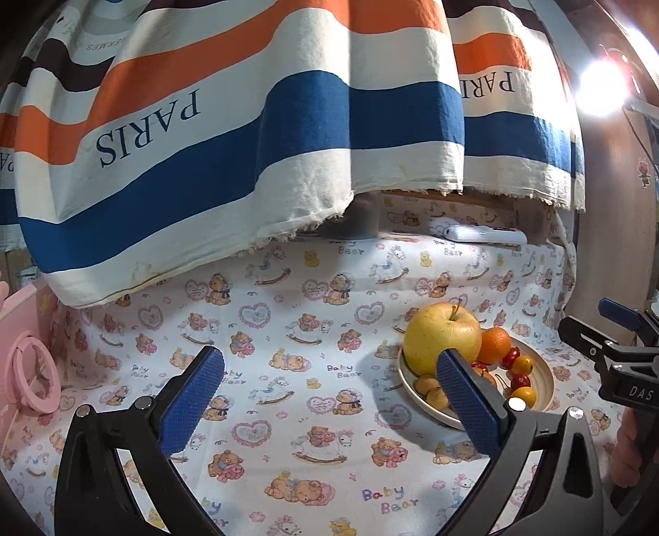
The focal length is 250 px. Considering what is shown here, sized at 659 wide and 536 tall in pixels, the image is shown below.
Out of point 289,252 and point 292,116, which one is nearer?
point 292,116

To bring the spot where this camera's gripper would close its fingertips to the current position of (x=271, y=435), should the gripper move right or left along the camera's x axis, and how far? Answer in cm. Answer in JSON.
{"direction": "left", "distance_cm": 4.9}

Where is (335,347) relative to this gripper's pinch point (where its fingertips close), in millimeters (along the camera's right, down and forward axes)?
(10, 54, 174)

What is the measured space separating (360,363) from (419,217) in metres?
0.246

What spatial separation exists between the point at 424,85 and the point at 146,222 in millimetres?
290

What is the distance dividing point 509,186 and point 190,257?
1.247 ft

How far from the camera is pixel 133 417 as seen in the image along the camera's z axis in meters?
0.051

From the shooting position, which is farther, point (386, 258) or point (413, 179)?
point (386, 258)

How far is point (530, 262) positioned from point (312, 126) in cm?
38.7

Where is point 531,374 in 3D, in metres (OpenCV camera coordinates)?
(0.248, 0.121, 0.216)

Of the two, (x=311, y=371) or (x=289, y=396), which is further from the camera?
(x=311, y=371)

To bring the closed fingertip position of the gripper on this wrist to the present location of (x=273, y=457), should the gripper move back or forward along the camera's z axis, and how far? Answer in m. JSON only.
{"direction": "forward", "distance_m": 0.032}

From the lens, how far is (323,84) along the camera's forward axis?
14.6 cm

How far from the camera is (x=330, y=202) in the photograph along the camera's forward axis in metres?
0.172

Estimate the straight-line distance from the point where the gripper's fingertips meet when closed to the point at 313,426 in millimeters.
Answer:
123

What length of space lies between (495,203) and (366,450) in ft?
1.655

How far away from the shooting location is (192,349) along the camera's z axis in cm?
27.1

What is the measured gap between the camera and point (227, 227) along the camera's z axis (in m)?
0.203

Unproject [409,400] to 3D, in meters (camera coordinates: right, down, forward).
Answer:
(0.083, 0.128, 0.226)

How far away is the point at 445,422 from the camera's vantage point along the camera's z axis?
6.83 inches

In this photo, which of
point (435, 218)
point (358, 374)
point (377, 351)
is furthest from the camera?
point (435, 218)

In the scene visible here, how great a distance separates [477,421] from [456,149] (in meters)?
0.229

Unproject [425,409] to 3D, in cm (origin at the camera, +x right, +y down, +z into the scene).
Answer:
(8.7, 11.9, 19.1)

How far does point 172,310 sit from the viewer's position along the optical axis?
249 mm

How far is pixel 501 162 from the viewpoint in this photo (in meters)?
0.255

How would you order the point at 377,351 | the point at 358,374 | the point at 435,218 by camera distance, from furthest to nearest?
the point at 435,218, the point at 377,351, the point at 358,374

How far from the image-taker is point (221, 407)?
8.36 inches
